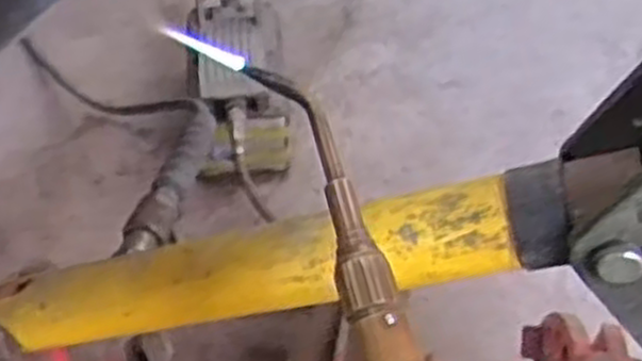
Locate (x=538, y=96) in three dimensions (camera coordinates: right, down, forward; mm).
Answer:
(318, -123, 1251)

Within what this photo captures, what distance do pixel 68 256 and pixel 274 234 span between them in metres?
0.648

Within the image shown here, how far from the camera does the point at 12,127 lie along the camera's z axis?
49.04 inches

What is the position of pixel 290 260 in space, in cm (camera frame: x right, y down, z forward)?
(-1.8, 4.7, 50.4)

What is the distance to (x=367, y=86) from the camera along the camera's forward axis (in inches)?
53.25

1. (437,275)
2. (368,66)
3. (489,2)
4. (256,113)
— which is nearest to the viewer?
(437,275)

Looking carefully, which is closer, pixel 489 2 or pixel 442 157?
pixel 442 157

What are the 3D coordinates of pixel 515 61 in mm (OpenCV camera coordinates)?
(318, -195, 1393)

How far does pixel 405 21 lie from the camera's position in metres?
1.433

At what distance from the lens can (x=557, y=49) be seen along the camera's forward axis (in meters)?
1.348

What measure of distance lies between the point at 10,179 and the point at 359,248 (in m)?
0.934

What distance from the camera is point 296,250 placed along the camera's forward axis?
505 mm

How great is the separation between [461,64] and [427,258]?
105.8 centimetres

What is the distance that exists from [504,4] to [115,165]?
77.7cm

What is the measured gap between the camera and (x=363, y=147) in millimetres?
1340

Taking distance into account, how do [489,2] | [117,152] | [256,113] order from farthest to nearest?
[489,2], [117,152], [256,113]

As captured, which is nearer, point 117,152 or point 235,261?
point 235,261

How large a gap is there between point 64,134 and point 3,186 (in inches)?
4.63

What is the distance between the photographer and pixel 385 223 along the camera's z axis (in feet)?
1.622

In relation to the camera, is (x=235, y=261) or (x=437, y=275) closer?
(x=437, y=275)

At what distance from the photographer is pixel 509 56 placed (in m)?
1.417

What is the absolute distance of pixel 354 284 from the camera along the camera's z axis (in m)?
0.357

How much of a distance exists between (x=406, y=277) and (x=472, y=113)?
81.1 cm
